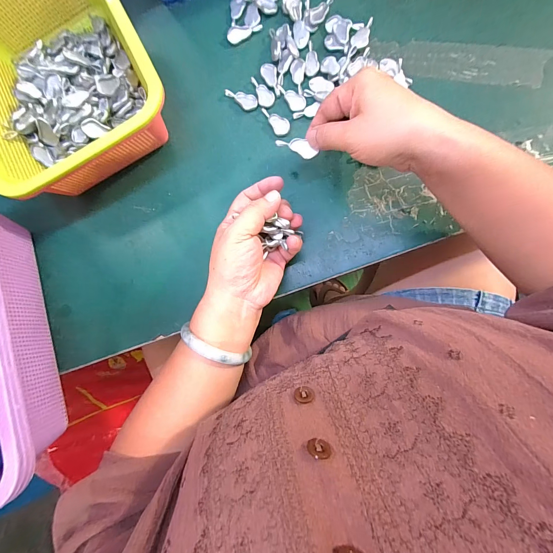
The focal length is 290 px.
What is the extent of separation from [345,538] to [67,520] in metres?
0.22

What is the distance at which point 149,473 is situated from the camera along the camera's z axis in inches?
8.76

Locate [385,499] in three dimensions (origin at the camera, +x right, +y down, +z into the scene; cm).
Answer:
(5.0, 10.2, 13.2)

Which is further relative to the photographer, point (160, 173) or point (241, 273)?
point (160, 173)

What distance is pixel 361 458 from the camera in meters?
0.15

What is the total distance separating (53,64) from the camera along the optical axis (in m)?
0.33

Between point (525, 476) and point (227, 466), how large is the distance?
138 mm

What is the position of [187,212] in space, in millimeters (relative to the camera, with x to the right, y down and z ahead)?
(-103, -75, 336)

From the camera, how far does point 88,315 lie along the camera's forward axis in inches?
13.36

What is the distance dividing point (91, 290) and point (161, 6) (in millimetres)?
368

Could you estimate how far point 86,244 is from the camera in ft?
1.15

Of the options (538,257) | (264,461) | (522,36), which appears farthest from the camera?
(522,36)

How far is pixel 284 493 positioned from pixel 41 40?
1.765ft

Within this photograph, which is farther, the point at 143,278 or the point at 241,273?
the point at 143,278

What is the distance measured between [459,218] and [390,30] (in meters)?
0.24

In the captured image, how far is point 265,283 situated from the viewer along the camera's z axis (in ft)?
0.85

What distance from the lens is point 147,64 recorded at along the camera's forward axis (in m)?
0.28

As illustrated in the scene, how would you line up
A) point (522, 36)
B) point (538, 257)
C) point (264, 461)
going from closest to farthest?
1. point (264, 461)
2. point (538, 257)
3. point (522, 36)

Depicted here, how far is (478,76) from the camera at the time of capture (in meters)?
0.31

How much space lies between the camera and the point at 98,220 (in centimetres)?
35.4

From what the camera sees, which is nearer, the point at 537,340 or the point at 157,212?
the point at 537,340

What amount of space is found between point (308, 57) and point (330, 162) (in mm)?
125

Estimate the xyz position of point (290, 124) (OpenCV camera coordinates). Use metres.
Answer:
(0.016, -0.171, 0.327)
